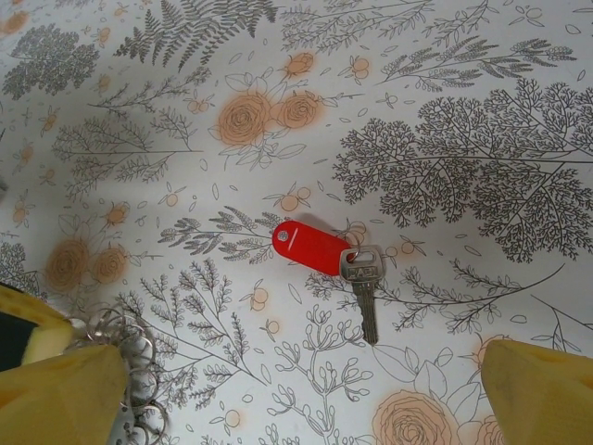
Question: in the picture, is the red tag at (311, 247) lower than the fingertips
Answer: no

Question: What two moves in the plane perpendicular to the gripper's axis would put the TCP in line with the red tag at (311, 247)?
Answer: right by 0.3 in, down by 1.2 in

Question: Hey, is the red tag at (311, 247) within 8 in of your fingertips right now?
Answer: yes

